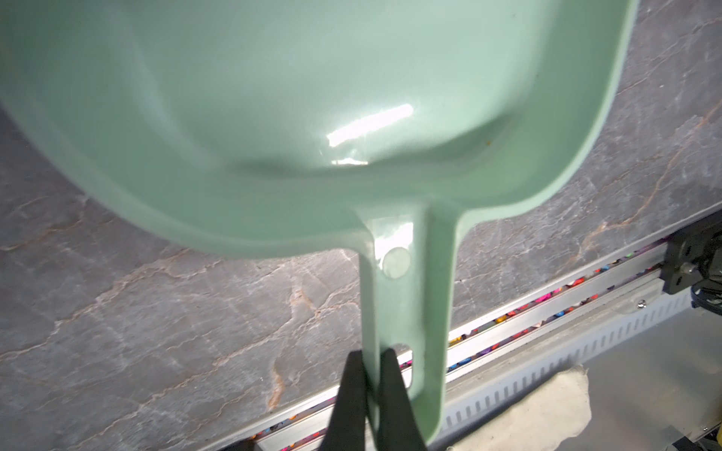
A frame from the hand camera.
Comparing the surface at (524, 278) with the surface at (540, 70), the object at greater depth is the surface at (524, 278).
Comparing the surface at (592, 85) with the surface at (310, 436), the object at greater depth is the surface at (310, 436).
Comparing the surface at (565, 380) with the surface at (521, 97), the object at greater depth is the surface at (565, 380).
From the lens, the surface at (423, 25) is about 8 centimeters away.
